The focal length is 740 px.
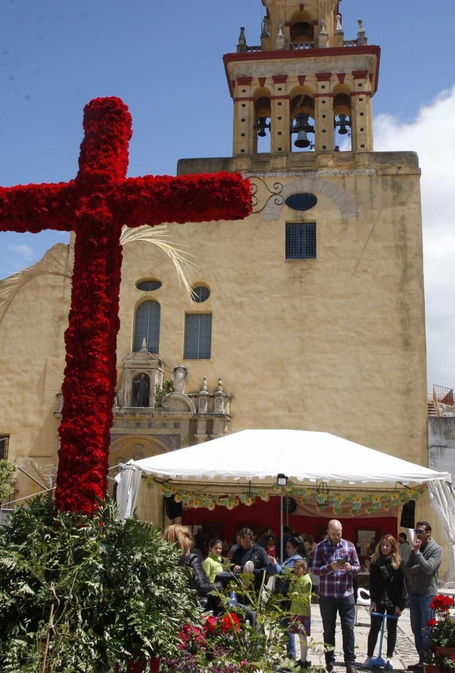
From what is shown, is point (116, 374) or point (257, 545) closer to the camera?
point (116, 374)

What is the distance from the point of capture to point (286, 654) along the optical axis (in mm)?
3644

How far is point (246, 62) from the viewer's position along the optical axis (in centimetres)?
2367

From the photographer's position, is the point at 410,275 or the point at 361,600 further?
the point at 410,275

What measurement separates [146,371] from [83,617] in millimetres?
16638

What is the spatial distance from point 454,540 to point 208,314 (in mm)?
11184

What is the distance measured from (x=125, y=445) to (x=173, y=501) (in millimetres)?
4324

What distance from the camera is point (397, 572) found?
8.77 meters

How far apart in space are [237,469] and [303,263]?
36.5 feet

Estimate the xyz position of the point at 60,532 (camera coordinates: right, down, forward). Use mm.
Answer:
(-1149, 1348, 5040)

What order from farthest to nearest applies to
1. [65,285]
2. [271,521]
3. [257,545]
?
1. [65,285]
2. [271,521]
3. [257,545]

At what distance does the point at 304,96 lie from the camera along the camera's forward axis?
24.0 m

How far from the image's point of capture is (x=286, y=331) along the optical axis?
21546 millimetres

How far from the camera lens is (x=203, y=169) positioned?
23.2m

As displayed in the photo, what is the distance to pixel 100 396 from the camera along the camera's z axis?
19.8ft

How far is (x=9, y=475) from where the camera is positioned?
20381 millimetres

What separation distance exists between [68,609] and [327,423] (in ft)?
54.7

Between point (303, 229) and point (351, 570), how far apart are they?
51.7 ft

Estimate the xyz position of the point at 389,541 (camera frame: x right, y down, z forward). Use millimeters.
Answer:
(1909, 2412, 8683)

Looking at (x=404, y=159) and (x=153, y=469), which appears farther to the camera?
(x=404, y=159)

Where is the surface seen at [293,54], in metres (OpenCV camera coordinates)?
(2.04, -8.79, 23.33)

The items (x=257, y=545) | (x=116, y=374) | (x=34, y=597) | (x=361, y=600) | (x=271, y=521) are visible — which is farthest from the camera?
(x=271, y=521)

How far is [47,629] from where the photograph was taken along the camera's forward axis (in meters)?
4.24
